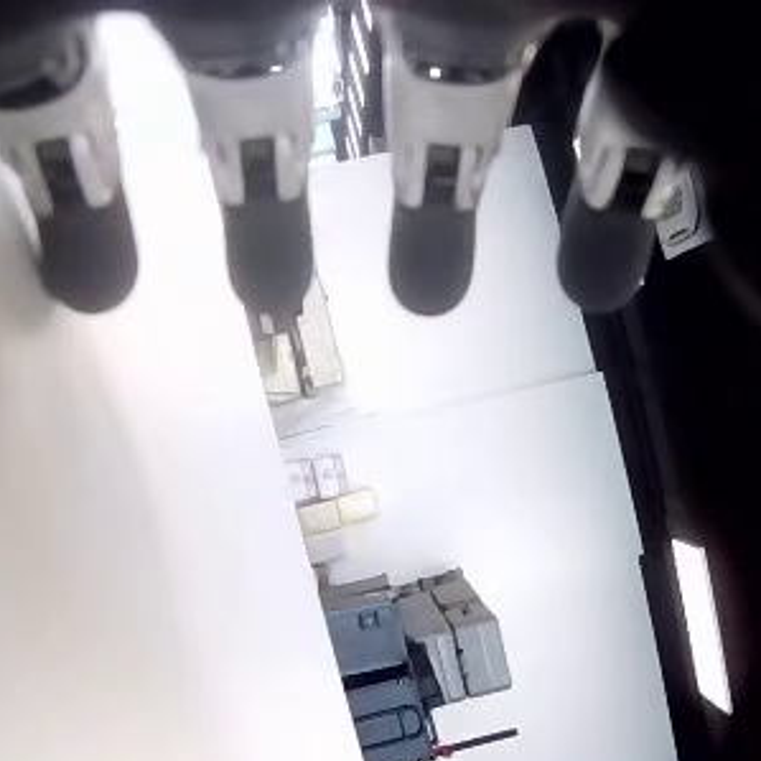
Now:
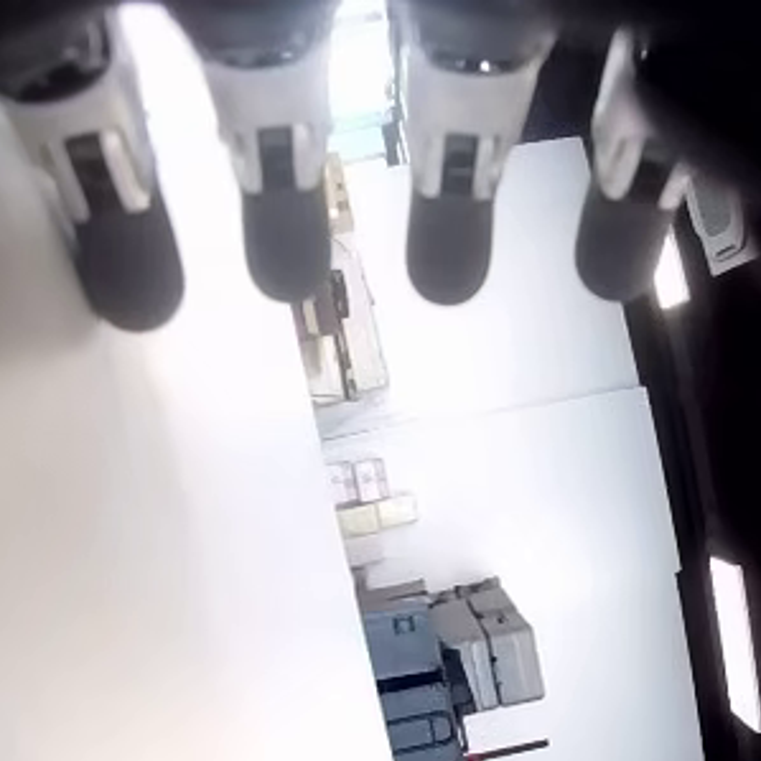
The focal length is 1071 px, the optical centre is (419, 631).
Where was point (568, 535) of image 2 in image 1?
[530, 524]
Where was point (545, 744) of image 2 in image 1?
[514, 733]
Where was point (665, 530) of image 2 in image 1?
[627, 515]
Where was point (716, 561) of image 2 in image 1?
[679, 544]
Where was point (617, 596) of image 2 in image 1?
[581, 583]
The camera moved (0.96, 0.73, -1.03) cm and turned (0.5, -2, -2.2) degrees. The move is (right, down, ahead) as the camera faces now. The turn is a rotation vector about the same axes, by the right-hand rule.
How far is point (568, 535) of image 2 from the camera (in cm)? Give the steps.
Match in image 1: (530, 524)
Lens distortion: small
Corrected for the turn = (530, 524) rotated by (-0.5, 2, 2.2) degrees = (572, 538)
Shift in x = 572 - 568 = 4 px, too small to triangulate
Depth by eye ~ 376.1 cm
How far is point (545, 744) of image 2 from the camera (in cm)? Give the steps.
Match in image 1: (514, 733)
Lens distortion: small
Corrected for the turn = (514, 733) rotated by (-0.5, 2, 2.2) degrees = (548, 747)
Shift in x = 548 - 545 = 3 px, too small to triangulate
Depth by eye ~ 392.9 cm
